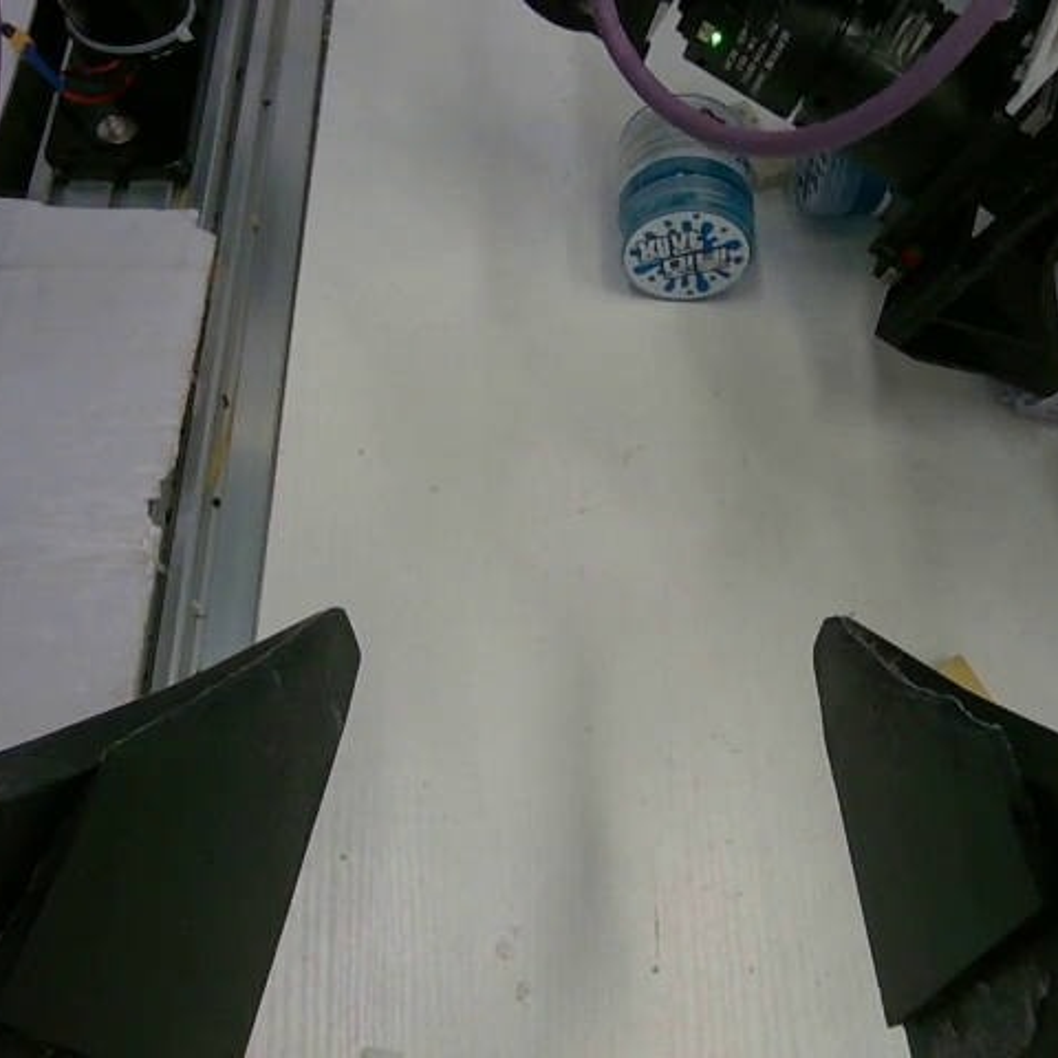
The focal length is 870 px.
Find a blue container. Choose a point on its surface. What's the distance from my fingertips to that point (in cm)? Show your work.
Where the fingertips would meet: at (583, 638), depth: about 14.9 cm
Blue container: at (686, 188), depth: about 37.7 cm
Ahead = object depth - fingertip depth = 37.7 - 14.9 = 22.8 cm
Right of the fingertips: about 3.5 cm
Down from the fingertips: about -17.1 cm
Total distance = sqrt(ahead^2 + right^2 + down^2) = sqrt(22.8^2 + 3.5^2 + (-17.1)^2) = 28.7 cm
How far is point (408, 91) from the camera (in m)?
0.47
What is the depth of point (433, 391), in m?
0.40
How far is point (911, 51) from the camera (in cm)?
29.7
